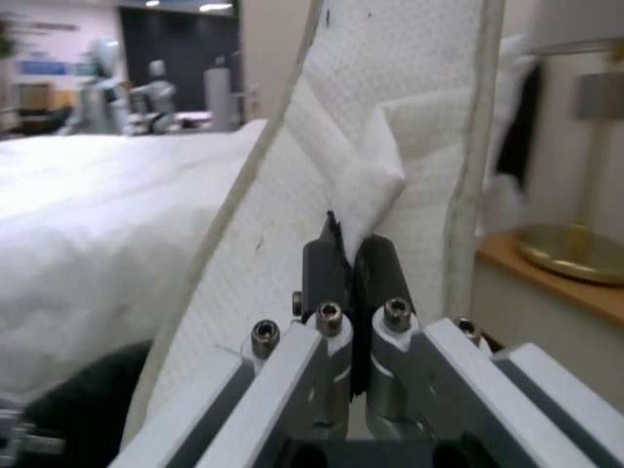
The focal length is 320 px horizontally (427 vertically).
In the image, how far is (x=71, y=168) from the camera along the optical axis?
944 mm

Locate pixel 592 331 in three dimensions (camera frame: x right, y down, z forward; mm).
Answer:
(520, 139, 581)

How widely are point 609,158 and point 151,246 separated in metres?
1.128

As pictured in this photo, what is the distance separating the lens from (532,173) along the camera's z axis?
1032 millimetres

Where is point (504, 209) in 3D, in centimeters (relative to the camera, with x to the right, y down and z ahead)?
(61.6, -5.3, 101.0)

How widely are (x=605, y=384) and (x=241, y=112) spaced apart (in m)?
4.684

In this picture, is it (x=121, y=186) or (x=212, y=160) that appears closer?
(x=121, y=186)

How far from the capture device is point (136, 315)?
0.567 metres

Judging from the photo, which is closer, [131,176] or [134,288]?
[134,288]

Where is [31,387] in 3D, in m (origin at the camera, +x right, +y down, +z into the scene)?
(-0.449, 0.188, 0.504)

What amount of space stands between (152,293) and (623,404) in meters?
0.847

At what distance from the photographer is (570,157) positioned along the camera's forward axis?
92.9 centimetres

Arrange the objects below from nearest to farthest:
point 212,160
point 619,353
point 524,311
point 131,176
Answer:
point 619,353
point 524,311
point 131,176
point 212,160

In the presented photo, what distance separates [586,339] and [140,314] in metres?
0.829

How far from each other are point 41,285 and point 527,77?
1.285m

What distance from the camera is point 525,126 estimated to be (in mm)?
1015

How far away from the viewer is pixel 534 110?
3.292 feet

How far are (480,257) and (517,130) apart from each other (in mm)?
458

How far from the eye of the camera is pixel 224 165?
98.9 centimetres

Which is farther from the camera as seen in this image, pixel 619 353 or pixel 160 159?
pixel 160 159

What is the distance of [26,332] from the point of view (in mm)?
503

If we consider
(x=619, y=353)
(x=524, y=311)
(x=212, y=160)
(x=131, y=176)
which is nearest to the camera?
(x=619, y=353)

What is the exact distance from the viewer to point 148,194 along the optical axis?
2.312 feet
